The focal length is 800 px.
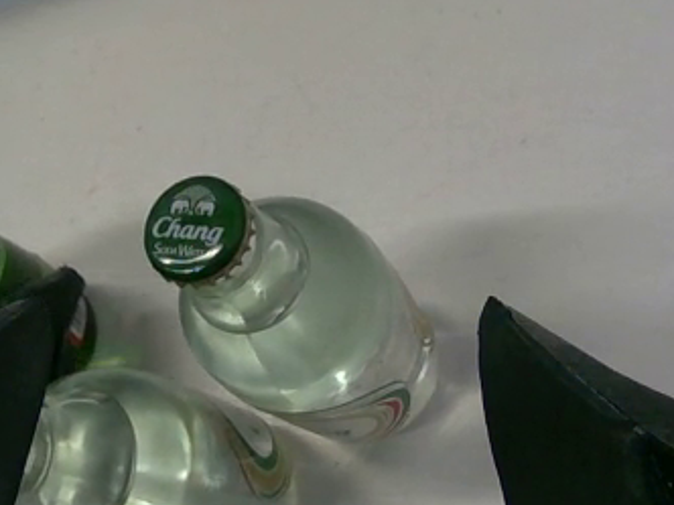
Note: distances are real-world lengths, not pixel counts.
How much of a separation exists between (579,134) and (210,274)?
21.6 centimetres

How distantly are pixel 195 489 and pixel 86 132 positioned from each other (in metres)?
0.255

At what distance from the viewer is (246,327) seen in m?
0.211

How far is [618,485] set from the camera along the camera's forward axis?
0.088m

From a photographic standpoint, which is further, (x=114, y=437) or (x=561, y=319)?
(x=561, y=319)

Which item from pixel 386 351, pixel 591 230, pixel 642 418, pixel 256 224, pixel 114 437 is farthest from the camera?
pixel 591 230

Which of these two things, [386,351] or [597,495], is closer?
[597,495]

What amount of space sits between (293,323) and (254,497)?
8.3 centimetres

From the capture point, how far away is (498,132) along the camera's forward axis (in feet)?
1.170

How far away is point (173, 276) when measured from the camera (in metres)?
0.185

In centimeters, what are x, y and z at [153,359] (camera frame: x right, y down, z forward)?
(-8.6, 5.0, 36.9)

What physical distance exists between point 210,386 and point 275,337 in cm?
14.9

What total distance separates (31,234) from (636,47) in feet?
1.017

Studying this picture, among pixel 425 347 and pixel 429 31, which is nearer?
pixel 425 347

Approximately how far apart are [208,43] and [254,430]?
8.94 inches

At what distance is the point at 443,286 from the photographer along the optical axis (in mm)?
340

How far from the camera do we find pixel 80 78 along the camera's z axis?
443mm

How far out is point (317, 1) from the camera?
1.348 ft

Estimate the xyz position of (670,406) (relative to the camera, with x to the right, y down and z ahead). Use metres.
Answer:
(0.040, 0.018, 0.098)

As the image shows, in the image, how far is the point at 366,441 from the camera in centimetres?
31.7

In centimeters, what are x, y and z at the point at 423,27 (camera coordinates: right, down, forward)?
(4.2, -10.9, 38.7)

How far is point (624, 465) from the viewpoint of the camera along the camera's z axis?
86 millimetres

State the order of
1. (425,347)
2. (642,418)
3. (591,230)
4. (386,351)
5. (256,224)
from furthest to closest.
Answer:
1. (591,230)
2. (425,347)
3. (386,351)
4. (256,224)
5. (642,418)
